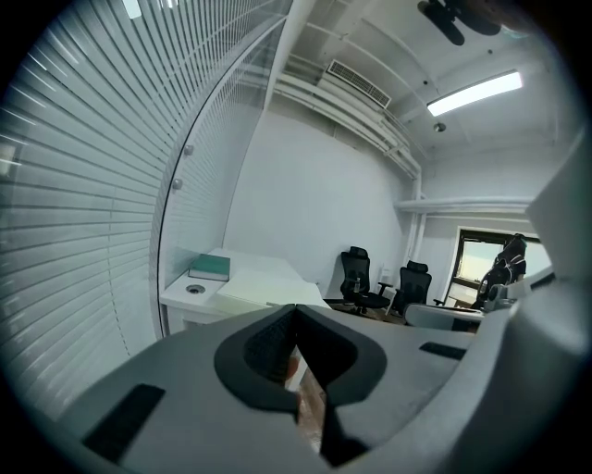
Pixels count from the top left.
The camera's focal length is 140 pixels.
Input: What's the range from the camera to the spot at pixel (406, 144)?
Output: 1.84 m
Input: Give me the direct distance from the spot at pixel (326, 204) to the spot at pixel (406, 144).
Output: 1.95 m
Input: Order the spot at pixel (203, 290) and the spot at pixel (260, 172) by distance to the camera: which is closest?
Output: The spot at pixel (203, 290)
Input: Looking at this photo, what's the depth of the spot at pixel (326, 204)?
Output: 1.96 m
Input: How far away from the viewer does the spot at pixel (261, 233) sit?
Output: 1.70 m
